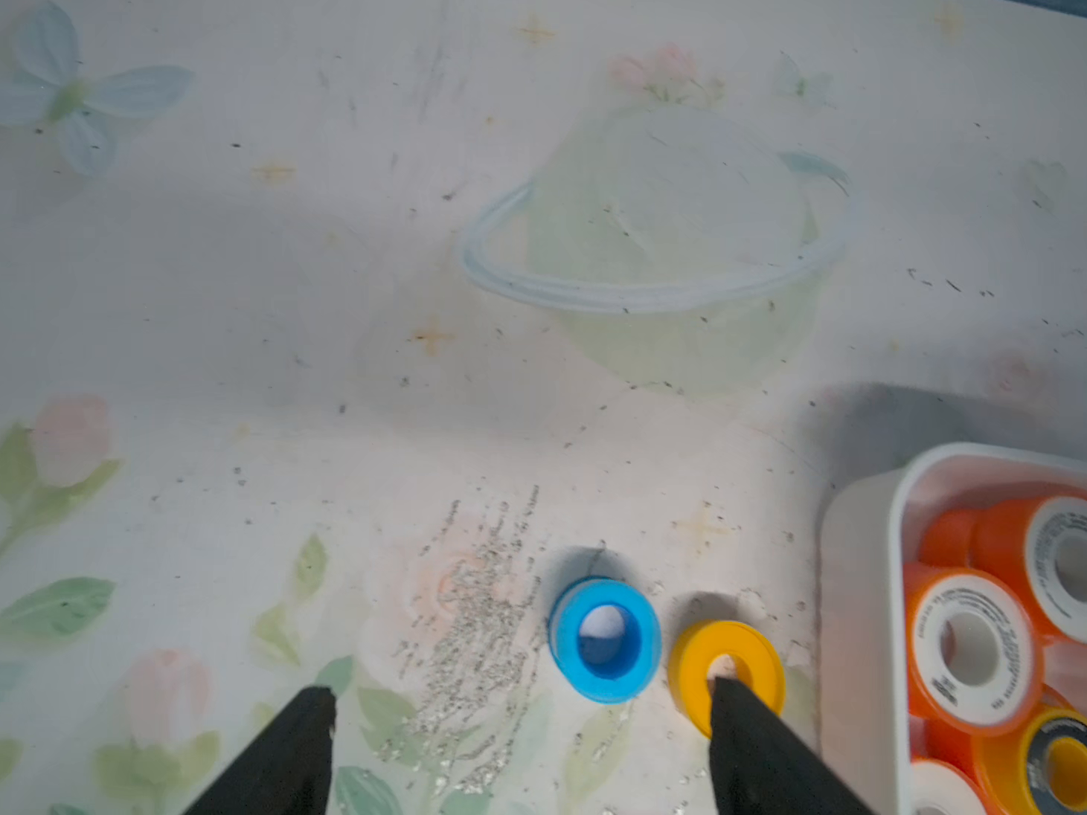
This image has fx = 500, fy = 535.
<question>Could you tell me whether the blue spool at pixel (612, 680) would fit into a gap 2.6 cm wide?</question>
<answer>No.</answer>
